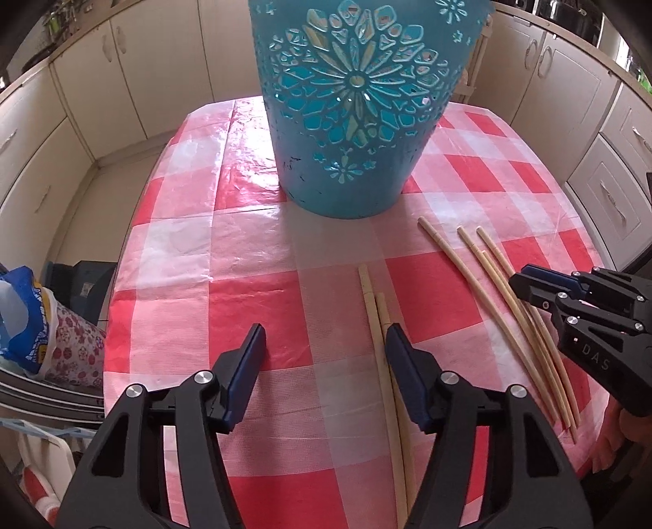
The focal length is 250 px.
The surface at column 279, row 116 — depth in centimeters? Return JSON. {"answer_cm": 11.6}
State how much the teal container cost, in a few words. Can't tell from the photo.
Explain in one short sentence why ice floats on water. Ice floats because it is less dense than liquid water.
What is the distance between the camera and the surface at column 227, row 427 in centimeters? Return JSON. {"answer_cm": 6.1}
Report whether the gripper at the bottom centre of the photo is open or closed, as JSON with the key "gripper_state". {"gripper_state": "open"}
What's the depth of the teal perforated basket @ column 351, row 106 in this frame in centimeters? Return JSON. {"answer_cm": 9.5}
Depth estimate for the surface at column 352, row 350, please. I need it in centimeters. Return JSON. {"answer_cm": 12.7}
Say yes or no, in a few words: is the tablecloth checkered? Yes, it is checkered.
